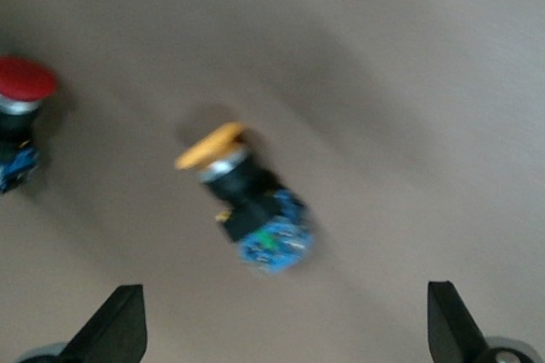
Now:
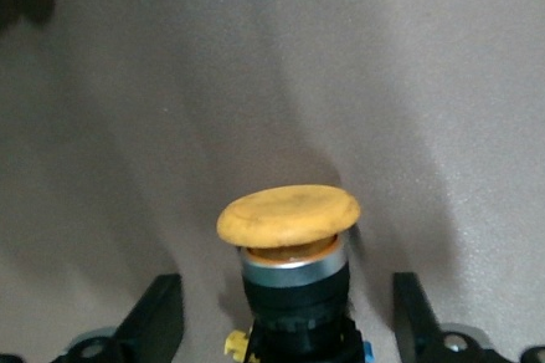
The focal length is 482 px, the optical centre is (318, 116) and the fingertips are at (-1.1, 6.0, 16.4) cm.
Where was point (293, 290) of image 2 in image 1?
[225, 176]
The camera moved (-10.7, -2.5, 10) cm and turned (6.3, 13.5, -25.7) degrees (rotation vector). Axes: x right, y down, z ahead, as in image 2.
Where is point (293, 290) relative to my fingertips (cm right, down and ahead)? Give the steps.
In image 1: (225, 176)
Lens distortion: small
Without the rotation = (225, 176) rotated by (-6.3, -13.5, 25.7) degrees = (69, 158)
Parallax in x = 69 − 293 = -224 px
Pixels from centre = 69 − 318 = -249 px
Depth = (focal length × move right − pixels from centre × move ahead) / parallax = (482 × (-10.7) − (-249) × 10) / (-224) = (-5157.4 − (-2490)) / (-224) = -2667.4 / (-224) = 11.9 cm
Right of the camera = (x − centre x) × depth / focal length = (293 − 318) × 11.9 / 482 = -0.6 cm
Down from the camera = (y − centre y) × depth / focal length = (290 − 116) × 11.9 / 482 = 4.3 cm
From the fingertips = (right, down, depth) − fingertips = (-0.6, 4.3, 11.9) − (-1.1, 6.0, 16.4) = (0.5, -1.7, -4.5) cm
Is that point where the fingertips would close? no
